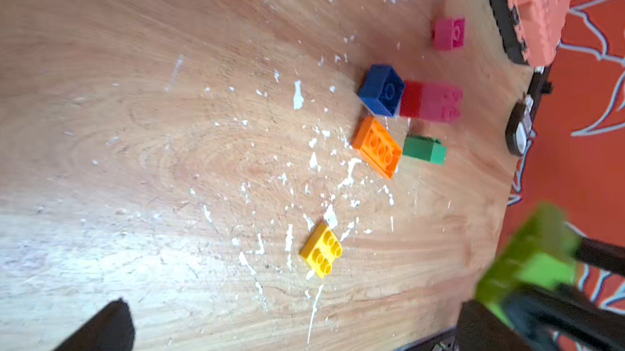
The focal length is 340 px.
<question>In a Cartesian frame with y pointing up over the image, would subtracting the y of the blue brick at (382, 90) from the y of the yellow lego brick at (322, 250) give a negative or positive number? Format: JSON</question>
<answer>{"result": "negative"}</answer>
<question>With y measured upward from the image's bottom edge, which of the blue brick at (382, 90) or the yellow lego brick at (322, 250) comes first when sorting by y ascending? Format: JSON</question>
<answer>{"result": "the yellow lego brick"}</answer>
